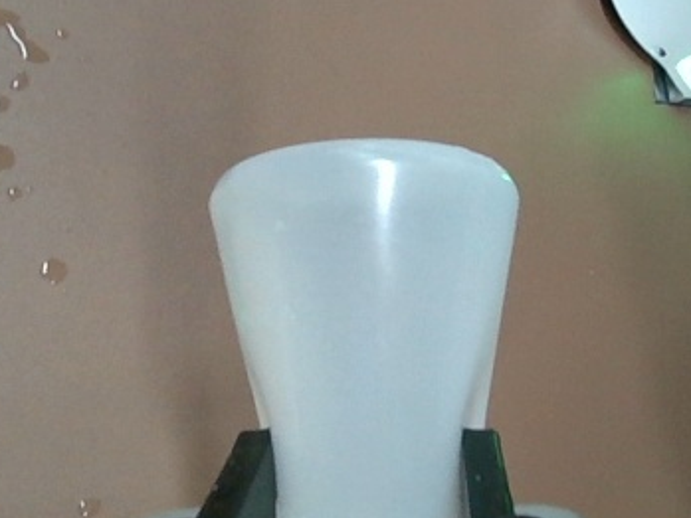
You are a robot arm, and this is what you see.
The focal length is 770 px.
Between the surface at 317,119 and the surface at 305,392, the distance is 12 in.
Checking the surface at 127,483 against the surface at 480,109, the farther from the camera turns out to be the surface at 480,109.
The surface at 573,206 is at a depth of 20 in.
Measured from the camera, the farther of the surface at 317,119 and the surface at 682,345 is the surface at 682,345.
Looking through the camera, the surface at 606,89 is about 21 in away.
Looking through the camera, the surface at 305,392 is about 6 in away.
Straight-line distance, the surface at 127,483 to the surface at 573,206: 13 in.
